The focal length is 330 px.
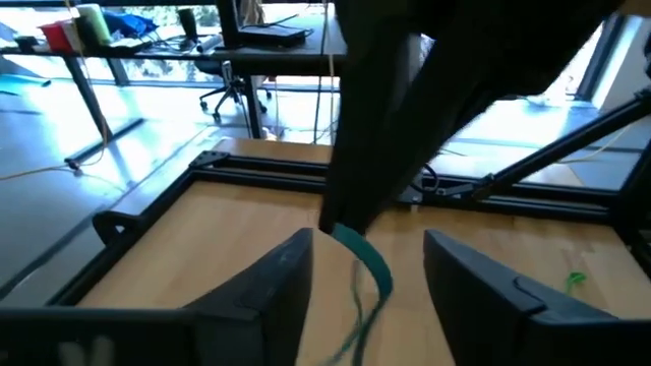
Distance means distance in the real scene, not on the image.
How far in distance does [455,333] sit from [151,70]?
4413mm

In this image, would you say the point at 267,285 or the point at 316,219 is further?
the point at 316,219

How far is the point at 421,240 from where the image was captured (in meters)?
0.487

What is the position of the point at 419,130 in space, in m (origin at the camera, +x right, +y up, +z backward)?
(0.021, 0.013, -0.077)

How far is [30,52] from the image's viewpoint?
1987mm

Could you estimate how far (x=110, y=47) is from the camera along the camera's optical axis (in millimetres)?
1843

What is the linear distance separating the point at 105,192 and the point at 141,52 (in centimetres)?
101.9

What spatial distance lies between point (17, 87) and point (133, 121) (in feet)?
7.607

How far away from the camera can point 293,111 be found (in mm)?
2965

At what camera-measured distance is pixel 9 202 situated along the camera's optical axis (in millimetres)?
2165

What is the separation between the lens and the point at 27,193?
2246 millimetres

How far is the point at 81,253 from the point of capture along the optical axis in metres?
1.767

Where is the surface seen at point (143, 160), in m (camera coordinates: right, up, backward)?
(-1.444, 0.208, -2.562)

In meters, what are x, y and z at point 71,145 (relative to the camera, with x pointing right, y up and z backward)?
(-2.188, 0.348, -2.777)

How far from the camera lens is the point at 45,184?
2320 mm

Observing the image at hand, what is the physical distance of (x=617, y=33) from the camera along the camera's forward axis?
2524 millimetres

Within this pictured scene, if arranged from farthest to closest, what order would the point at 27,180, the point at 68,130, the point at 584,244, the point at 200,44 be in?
1. the point at 68,130
2. the point at 27,180
3. the point at 200,44
4. the point at 584,244

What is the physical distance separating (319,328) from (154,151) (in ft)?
8.928

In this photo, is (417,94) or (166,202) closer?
(417,94)

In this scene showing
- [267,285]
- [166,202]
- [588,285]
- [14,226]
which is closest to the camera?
[267,285]

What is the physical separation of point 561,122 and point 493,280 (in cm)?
326.3

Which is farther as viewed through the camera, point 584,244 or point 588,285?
point 584,244

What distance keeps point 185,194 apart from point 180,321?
61.9cm
